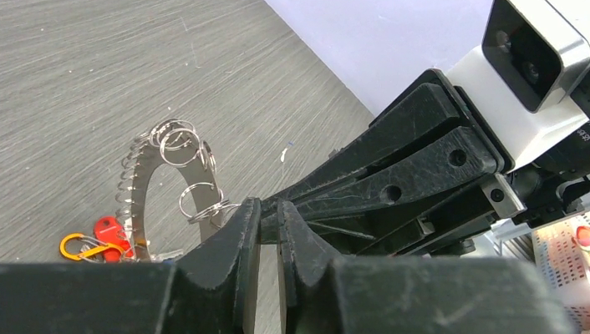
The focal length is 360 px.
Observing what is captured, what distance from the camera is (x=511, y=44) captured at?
148mm

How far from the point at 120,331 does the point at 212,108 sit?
17.69 inches

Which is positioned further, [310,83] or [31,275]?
[310,83]

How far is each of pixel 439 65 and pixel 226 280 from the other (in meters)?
0.685

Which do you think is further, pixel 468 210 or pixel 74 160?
pixel 74 160

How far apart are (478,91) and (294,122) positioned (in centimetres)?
39.5

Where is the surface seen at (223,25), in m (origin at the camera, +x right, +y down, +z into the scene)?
(-0.115, -0.227, 0.568)

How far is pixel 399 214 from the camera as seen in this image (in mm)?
187

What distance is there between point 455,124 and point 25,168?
326 mm

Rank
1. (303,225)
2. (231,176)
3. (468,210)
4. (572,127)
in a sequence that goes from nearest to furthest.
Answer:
(303,225), (572,127), (468,210), (231,176)

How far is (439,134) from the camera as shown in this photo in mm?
172

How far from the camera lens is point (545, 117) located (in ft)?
0.508

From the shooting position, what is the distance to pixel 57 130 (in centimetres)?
32.2

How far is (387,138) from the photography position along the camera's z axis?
0.581 ft

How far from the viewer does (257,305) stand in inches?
14.24

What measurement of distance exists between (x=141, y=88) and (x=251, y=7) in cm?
32.5

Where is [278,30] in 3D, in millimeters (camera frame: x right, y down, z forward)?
(-31, -254, 665)

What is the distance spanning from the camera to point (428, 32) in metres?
0.640

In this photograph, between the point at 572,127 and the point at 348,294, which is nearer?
the point at 348,294

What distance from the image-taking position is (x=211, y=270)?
0.074 metres

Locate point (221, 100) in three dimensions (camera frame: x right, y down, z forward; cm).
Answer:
(-9.9, -9.0, 48.0)

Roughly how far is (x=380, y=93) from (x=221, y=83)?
0.356 m

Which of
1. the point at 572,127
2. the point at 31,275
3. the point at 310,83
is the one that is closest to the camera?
the point at 31,275
